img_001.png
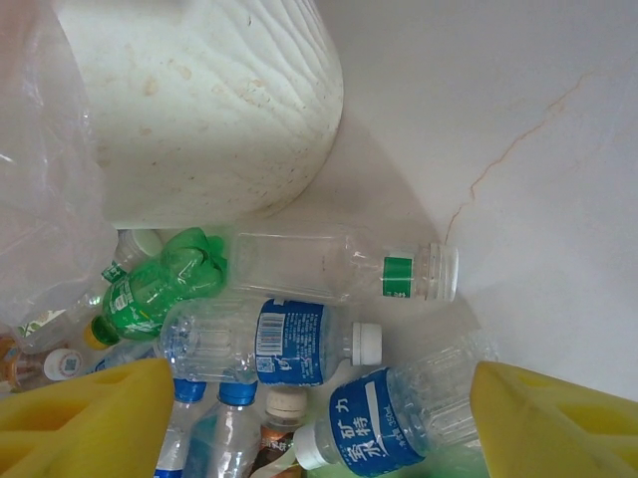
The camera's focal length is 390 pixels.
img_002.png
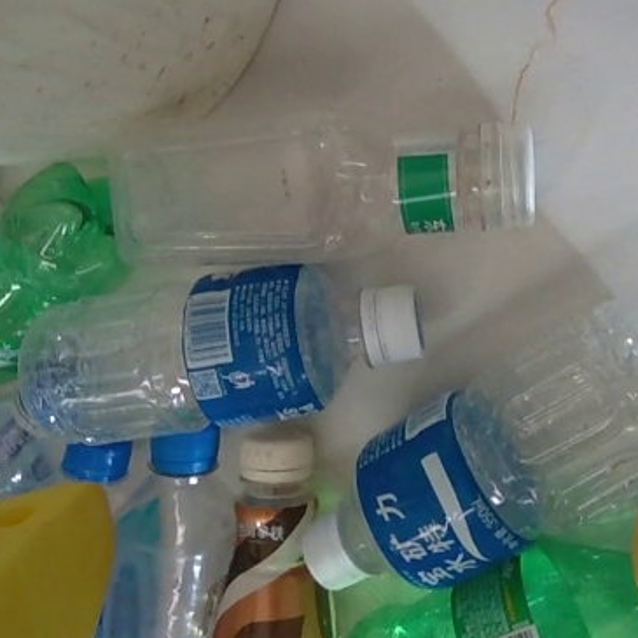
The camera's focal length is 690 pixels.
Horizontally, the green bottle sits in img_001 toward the left.
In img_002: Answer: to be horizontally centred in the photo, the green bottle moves right.
